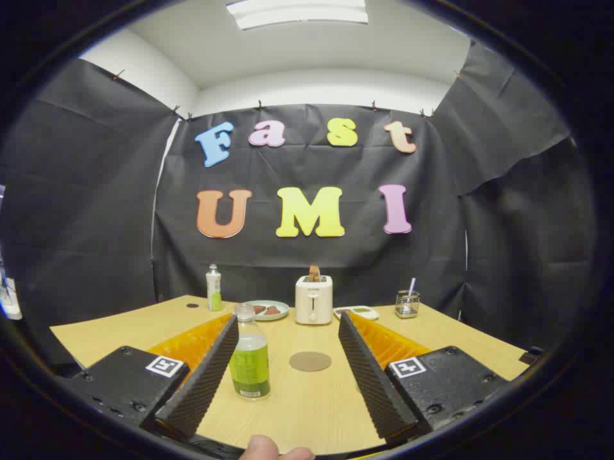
(1) Can you see a plate?
Solution: Yes.
(2) Who is nearer to the camera, the surface at (395, 179) or the white toaster at (313, 299)? (Use 'unknown' if it's out of view.)
Solution: The nearer one is the white toaster at (313, 299).
(3) Distance from the surface at (190, 103) to the round brown coaster at (310, 361)? (Use 'unknown' if it's out of view.)
Solution: Approximately 1.948 m.
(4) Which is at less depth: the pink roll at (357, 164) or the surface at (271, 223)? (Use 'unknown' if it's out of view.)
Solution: unknown
